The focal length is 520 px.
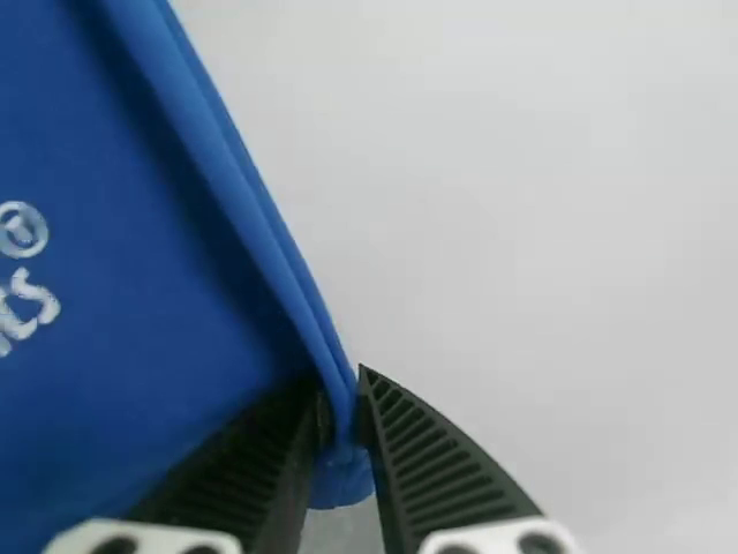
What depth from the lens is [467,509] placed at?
8.3 centimetres

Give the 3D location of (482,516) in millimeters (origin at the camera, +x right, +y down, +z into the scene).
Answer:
(16, 37, 81)

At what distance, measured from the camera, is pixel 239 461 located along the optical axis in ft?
0.301

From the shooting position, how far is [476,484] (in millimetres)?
88

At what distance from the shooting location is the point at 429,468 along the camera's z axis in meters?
0.092

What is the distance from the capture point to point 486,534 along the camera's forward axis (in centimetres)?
7.6

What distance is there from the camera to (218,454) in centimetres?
9.3

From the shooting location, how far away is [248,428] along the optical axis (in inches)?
3.97

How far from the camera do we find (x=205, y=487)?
0.085 m

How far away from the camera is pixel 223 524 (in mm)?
78
